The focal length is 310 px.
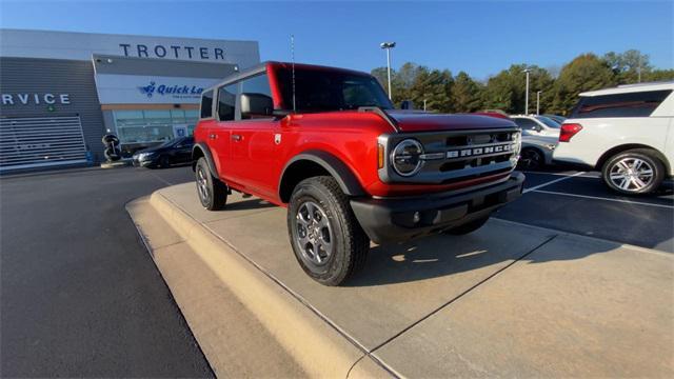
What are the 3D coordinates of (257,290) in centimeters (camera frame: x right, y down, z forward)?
(-67, 85, 265)

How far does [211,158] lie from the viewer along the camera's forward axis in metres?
4.64

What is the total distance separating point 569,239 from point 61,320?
15.5 ft

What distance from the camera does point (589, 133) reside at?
5.55 m

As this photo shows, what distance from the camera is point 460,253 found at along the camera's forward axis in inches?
121

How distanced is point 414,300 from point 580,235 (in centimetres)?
238

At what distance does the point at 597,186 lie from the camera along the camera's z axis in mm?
5961

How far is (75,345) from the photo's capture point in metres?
2.19

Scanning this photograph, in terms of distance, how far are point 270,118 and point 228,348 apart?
2080 mm

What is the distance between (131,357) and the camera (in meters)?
2.06

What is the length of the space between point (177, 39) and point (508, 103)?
51041mm

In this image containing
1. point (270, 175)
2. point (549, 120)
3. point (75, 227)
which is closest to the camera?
point (270, 175)

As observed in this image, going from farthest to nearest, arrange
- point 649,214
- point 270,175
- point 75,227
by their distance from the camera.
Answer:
point 75,227
point 649,214
point 270,175

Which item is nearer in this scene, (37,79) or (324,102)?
(324,102)

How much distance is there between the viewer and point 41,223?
5.61m

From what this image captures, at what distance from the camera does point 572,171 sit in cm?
792

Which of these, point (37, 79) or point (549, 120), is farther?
point (37, 79)

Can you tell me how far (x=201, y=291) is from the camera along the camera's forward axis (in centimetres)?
292

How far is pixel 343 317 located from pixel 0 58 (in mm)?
27787

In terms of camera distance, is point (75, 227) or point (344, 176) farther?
point (75, 227)

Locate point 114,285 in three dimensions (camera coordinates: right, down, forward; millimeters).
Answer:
(-2173, 940, 3057)

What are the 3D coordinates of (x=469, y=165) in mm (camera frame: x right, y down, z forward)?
(1045, -187, 2477)

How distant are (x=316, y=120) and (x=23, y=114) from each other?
1044 inches
